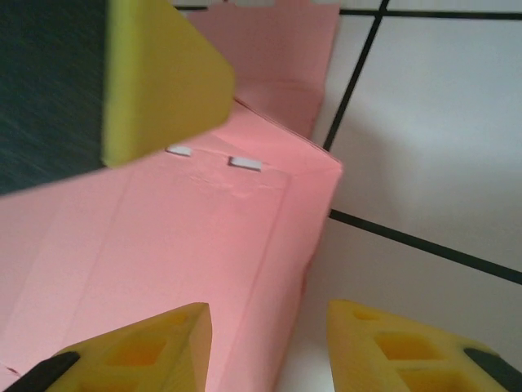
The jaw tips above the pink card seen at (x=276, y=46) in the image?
No.
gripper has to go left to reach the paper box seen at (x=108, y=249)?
yes
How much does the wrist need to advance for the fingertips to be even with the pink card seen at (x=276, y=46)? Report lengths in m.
Around 0.125 metres to go.
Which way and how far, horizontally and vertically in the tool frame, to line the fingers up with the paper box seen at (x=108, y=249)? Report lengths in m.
Shift 0.090 metres left and 0.035 metres down.
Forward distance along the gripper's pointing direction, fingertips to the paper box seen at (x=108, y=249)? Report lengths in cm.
8.3 centimetres.
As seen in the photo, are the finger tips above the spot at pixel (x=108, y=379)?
Yes.
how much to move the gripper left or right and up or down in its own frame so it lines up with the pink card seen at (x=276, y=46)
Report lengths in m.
Move the gripper 0.006 metres right and 0.069 metres up.
